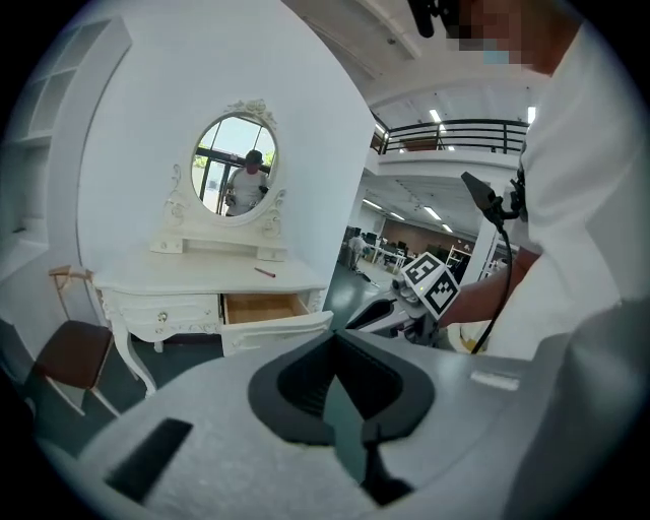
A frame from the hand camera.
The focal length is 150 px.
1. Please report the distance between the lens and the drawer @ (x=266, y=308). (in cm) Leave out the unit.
71.1
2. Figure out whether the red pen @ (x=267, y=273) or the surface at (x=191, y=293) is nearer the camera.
surface at (x=191, y=293)
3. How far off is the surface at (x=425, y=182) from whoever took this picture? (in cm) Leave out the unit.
315.8
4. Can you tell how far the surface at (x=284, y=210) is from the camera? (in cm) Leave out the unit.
101.0
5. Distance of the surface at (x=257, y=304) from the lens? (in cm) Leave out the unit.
70.7
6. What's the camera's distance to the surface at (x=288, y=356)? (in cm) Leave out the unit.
7.4
